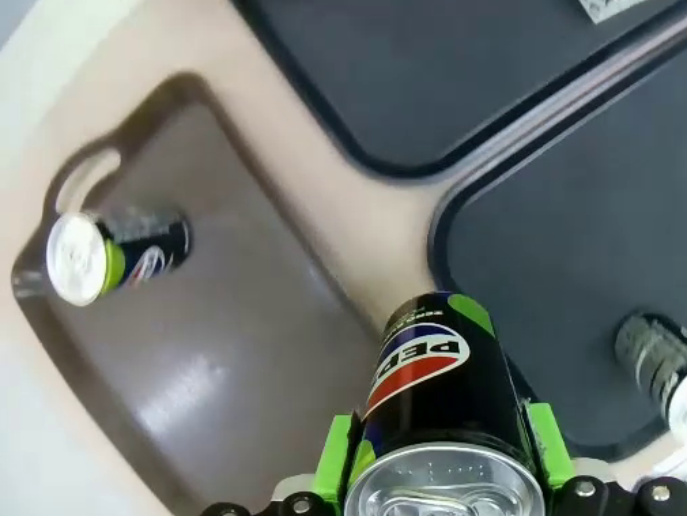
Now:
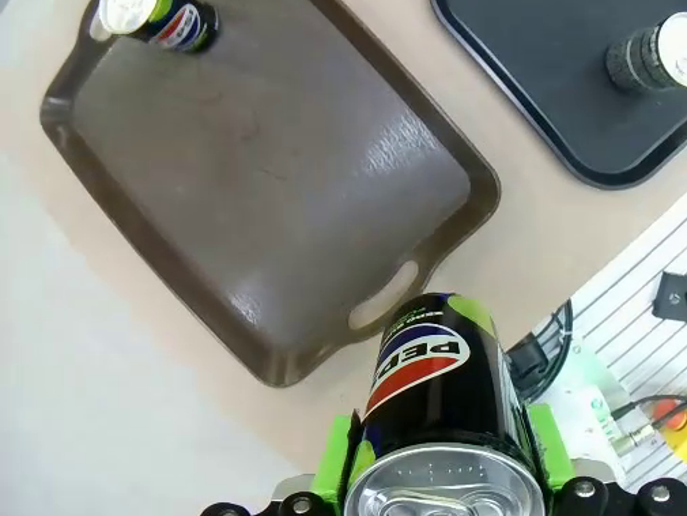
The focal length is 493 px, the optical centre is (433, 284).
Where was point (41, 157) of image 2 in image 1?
[16, 315]
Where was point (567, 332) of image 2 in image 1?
out of view
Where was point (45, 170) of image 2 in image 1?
[20, 330]
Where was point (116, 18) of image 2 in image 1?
[65, 281]
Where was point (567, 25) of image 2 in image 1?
[582, 294]
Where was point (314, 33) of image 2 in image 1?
[296, 274]
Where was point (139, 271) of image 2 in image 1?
[116, 453]
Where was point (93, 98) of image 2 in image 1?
hidden
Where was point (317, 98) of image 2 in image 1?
[296, 346]
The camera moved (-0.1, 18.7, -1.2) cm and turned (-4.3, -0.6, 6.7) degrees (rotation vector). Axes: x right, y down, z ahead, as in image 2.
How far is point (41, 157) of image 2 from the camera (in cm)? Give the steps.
Same point in image 1: (16, 315)
Lens distortion: too large to triangulate
Estimated depth ≈ 39.1 cm
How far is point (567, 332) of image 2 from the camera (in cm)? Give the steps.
Same point in image 1: out of view, so can't triangulate
Estimated depth ≈ 60.5 cm
